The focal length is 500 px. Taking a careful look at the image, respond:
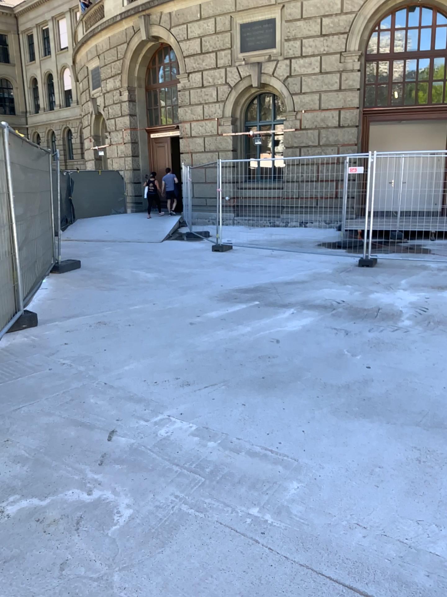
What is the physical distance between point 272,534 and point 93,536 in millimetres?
725

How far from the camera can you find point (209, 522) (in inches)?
82.2

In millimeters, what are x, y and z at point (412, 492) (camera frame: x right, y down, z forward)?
(866, 900, 2303)

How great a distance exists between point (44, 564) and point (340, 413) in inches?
74.2

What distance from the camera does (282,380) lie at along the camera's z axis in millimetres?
3674

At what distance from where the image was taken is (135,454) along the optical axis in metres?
2.62

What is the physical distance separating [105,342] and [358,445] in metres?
2.61

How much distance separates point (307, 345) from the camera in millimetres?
4473

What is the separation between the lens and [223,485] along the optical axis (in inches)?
92.5

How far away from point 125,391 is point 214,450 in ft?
3.32

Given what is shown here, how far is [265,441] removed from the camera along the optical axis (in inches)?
109

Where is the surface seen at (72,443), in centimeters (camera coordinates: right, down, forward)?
(-84, 80, 274)

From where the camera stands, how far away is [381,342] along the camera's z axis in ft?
14.7

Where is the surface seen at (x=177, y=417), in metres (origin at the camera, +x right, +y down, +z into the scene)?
(-0.29, 0.74, 3.07)

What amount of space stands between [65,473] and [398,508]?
5.15ft

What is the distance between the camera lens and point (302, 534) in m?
2.02

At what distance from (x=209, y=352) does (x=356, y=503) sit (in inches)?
88.9

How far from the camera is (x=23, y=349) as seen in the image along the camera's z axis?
4.38 m
